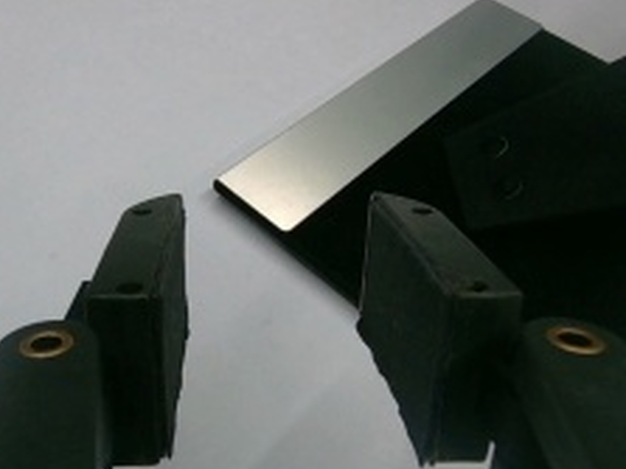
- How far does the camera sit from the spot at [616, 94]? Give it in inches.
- 6.8 inches
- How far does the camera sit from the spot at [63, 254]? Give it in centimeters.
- 16.5 centimeters
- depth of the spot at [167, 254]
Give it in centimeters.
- 9.0 centimeters
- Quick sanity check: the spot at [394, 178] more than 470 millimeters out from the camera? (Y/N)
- N
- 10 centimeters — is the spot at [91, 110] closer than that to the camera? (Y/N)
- N
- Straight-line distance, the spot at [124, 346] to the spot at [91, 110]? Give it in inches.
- 5.7 inches
